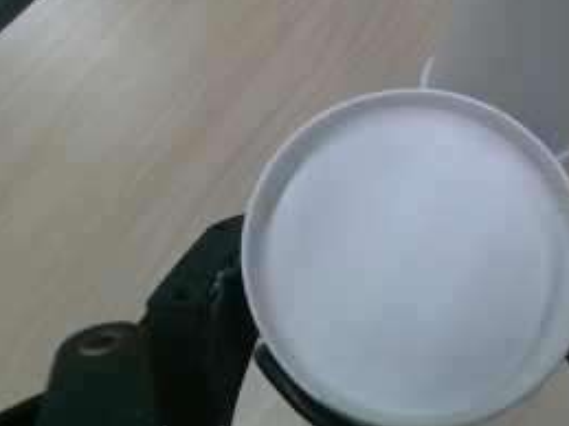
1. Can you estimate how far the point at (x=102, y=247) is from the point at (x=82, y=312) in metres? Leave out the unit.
0.042
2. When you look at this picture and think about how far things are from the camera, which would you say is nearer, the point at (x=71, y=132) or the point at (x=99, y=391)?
point at (x=99, y=391)
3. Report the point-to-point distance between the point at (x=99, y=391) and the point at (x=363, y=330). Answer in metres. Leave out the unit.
0.037
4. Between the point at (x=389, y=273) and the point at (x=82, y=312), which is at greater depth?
point at (x=82, y=312)
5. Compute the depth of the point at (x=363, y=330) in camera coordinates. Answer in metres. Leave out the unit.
0.074
